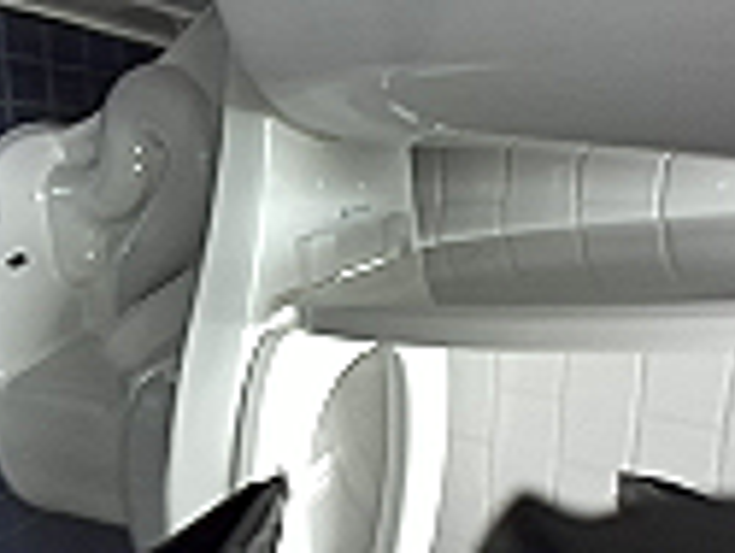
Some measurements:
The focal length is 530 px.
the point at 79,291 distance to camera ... 60.4 centimeters
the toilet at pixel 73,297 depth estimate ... 60.4 centimeters
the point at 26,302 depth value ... 56.2 centimeters
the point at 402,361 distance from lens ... 51.1 centimeters
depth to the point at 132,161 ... 48.4 centimeters
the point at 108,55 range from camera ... 65.6 centimeters
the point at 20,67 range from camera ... 56.5 centimeters
